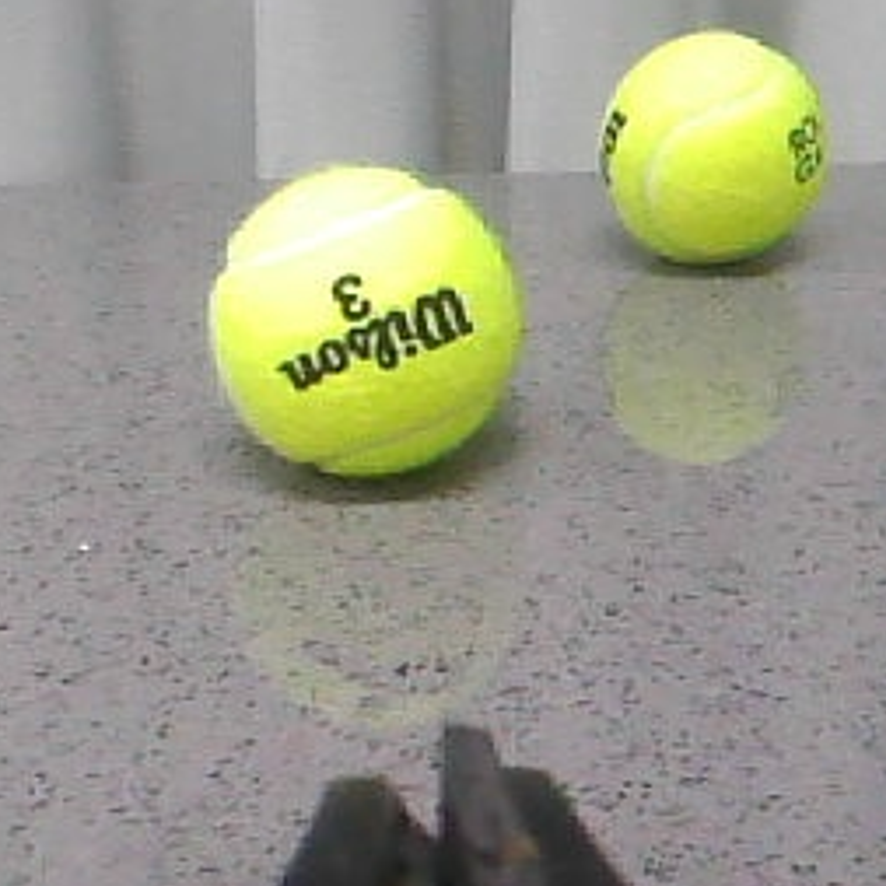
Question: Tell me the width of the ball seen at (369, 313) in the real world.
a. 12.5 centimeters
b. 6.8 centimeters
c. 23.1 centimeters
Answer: b. 6.8 centimeters

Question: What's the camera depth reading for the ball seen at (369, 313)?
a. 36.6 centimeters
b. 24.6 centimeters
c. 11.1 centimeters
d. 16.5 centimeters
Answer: a. 36.6 centimeters

